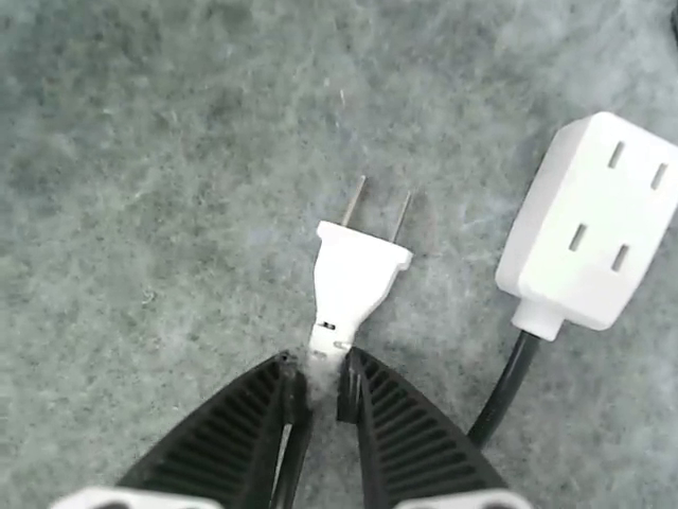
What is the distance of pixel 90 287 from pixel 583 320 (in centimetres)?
12.7

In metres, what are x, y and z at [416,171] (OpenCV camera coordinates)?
(0.018, -0.022, 0.128)

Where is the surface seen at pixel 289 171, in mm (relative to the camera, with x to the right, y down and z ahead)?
(-16, -22, 124)

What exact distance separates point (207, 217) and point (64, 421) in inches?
2.66

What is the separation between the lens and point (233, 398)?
0.320ft

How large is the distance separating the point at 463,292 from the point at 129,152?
0.095 meters

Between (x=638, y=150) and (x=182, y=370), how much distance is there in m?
0.128

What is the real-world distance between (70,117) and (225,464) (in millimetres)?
89

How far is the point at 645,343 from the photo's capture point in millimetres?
145

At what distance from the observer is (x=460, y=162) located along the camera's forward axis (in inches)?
5.06

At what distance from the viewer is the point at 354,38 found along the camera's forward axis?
120 mm

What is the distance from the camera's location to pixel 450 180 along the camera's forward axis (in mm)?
129

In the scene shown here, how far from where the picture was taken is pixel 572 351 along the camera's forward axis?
14.2 centimetres

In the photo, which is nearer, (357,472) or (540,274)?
(540,274)

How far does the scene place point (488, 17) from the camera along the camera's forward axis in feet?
0.403

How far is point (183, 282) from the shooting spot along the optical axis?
4.94 inches

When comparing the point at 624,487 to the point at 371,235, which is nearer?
the point at 371,235

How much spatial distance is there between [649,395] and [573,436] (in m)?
0.027

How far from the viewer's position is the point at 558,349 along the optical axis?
142 millimetres

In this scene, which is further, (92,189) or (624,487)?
(624,487)

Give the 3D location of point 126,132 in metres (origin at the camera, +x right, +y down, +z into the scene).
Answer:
(-0.055, -0.030, 0.118)
